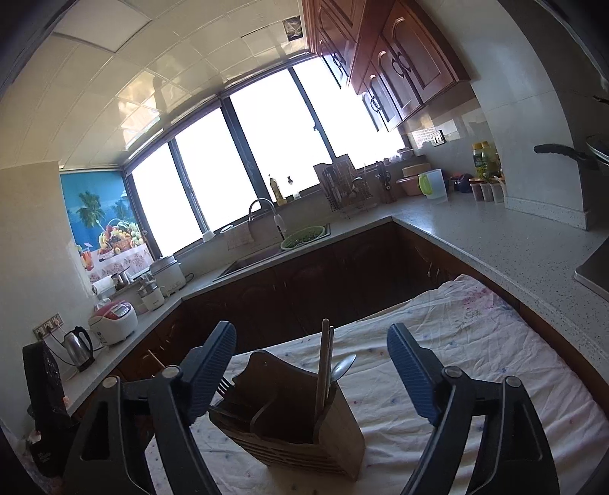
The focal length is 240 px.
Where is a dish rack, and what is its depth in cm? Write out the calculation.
Location: (345, 188)
Endpoints: (323, 192), (365, 175)
Size in the image = sqrt((365 - 323)^2 + (192 - 175)^2) = 45 px
Physical size ≈ 30.4 cm
Distance = focal length * physical size / size in the image = 240 * 30.4 / 45 = 162.1 cm
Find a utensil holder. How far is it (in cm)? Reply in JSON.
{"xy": [330, 446], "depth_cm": 16.5}
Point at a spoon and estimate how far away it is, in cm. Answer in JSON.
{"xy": [341, 368], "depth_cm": 19.2}
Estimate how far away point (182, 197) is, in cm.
197.3
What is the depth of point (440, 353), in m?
0.325
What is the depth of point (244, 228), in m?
1.811
